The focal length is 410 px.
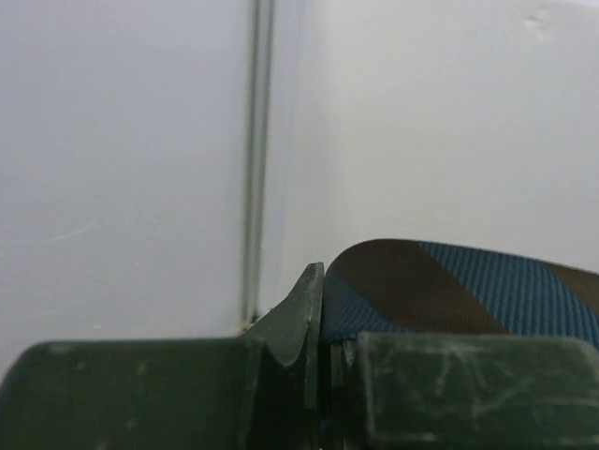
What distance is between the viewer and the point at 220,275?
0.723m

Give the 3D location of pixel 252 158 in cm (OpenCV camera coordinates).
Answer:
(-7.6, -10.9, 67.5)

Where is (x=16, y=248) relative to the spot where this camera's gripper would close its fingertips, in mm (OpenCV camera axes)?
(-277, 4, 254)

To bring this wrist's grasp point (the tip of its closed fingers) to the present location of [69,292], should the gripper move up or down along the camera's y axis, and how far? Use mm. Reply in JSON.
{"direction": "down", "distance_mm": 57}

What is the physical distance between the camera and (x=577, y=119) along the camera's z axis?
1.496 feet

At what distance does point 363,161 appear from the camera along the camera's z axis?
61.0cm

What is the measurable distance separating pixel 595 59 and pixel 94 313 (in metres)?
0.658

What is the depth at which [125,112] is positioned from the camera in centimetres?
45.8

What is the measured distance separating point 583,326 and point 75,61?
1.462ft

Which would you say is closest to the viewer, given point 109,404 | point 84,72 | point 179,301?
point 109,404

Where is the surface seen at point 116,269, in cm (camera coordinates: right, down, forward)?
(-22.4, 5.5, 51.6)

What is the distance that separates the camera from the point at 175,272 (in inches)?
24.20

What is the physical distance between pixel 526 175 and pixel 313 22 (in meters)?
0.363

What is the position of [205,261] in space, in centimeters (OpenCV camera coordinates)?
(-15.1, 5.8, 67.0)

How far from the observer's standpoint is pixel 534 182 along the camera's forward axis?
1.644ft

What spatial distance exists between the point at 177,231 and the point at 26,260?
0.199m

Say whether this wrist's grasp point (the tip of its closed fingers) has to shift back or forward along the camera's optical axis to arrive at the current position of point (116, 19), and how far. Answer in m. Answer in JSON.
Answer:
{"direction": "forward", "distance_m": 0.266}

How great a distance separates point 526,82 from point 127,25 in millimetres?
455

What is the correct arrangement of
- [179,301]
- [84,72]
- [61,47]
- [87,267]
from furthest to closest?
[179,301]
[87,267]
[84,72]
[61,47]

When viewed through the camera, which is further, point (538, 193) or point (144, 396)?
point (538, 193)

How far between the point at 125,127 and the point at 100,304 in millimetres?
216

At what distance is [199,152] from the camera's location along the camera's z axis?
57.7 cm

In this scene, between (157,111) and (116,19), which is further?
(157,111)

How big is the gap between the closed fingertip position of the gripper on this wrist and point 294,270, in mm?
605

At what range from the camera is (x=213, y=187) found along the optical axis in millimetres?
629

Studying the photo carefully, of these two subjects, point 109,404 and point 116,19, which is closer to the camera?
point 109,404

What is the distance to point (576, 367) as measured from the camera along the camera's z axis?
3.1 centimetres
